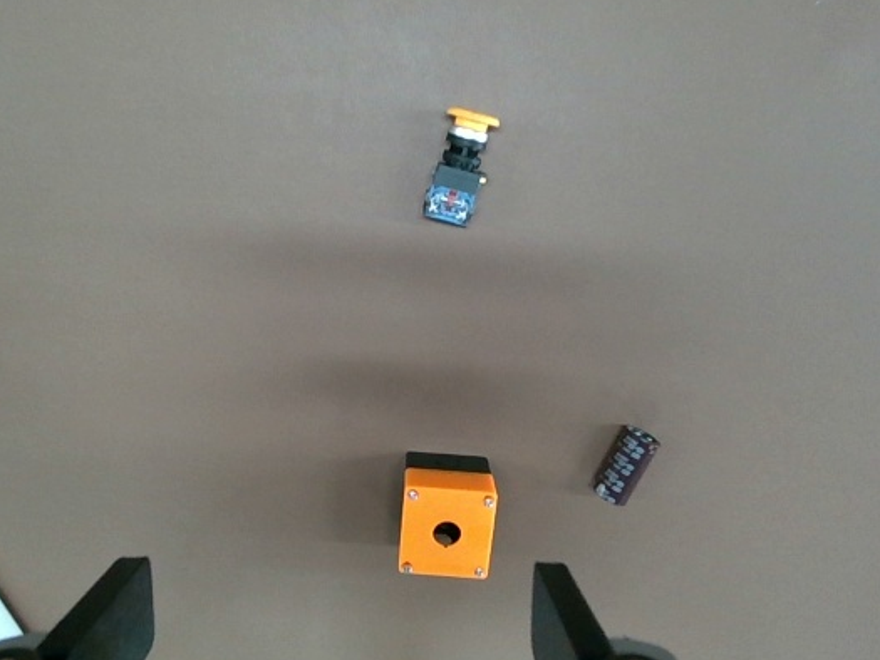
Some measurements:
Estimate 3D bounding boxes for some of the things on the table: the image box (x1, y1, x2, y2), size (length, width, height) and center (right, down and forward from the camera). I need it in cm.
- orange box with hole: [399, 452, 498, 580]; [8.2, 7.2, 6.3]; [0.5, 14.9, 53.9] cm
- black cylindrical capacitor: [592, 425, 660, 506]; [6.4, 2.6, 2.9]; [15.2, 11.0, 55.2] cm

